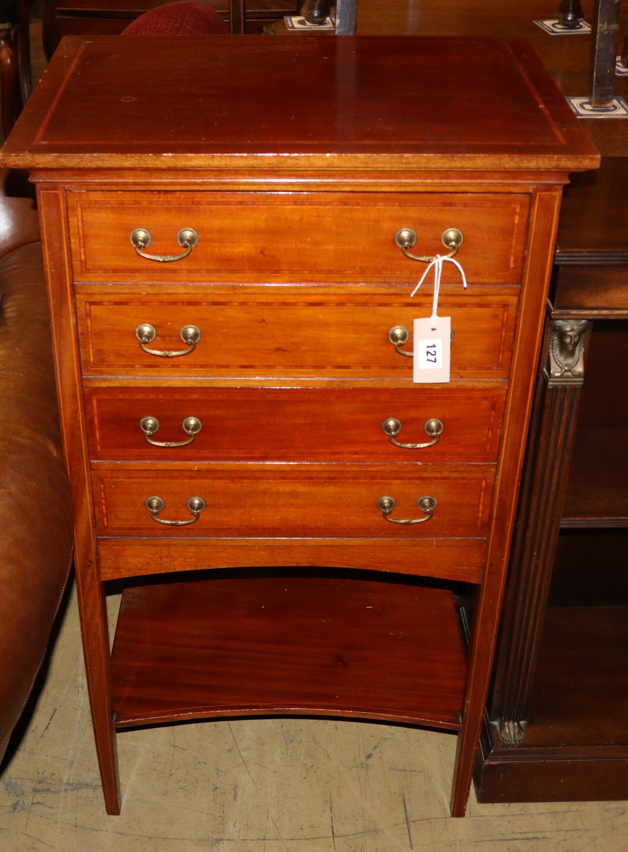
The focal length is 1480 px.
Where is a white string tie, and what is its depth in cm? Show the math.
Position in the image: (437, 282)
Edge pixels: (432, 330), (445, 257)
Size in the image = √((445 - 432)² + (330 - 257)²) = 74 px
Actual size ≈ 7.1 cm
Distance from the camera = focal length × actual size / size in the image = 1480 × 7.1 / 74 = 142.0 cm
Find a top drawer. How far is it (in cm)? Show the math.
Position in the image: (293, 236)
Edge pixels: (71, 236), (525, 236)
Size in the image = 525 - 71 = 454 px
Actual size ≈ 43.8 cm
Distance from the camera = focal length × actual size / size in the image = 1480 × 43.8 / 454 = 142.8 cm
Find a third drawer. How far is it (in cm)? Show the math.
Position in the image: (293, 423)
Edge pixels: (89, 423), (498, 426)
Size in the image = √((498 - 89)² + (426 - 423)²) = 409 px
Actual size ≈ 42.5 cm
Distance from the camera = focal length × actual size / size in the image = 1480 × 42.5 / 409 = 153.8 cm
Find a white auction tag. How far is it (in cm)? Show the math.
Position in the image: (431, 350)
Edge pixels: (429, 383), (439, 317)
Size in the image = √((439 - 429)² + (383 - 317)²) = 67 px
Actual size ≈ 6.7 cm
Distance from the camera = focal length × actual size / size in the image = 1480 × 6.7 / 67 = 148.0 cm
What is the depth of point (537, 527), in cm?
166.6
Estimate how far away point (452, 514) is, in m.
1.607
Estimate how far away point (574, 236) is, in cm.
149.8
